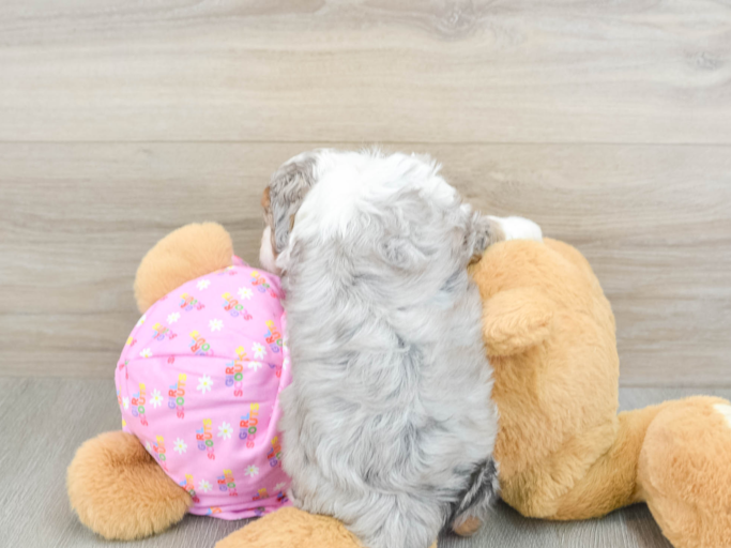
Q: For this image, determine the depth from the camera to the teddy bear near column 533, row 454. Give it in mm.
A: 692 mm
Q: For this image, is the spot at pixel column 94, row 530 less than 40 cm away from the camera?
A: No
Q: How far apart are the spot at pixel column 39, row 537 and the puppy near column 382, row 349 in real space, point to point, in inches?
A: 11.6 in
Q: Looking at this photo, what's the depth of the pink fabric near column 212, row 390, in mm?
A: 677 mm
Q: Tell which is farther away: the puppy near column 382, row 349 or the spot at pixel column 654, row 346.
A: The spot at pixel column 654, row 346
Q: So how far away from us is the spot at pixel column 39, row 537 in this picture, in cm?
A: 72.6 cm
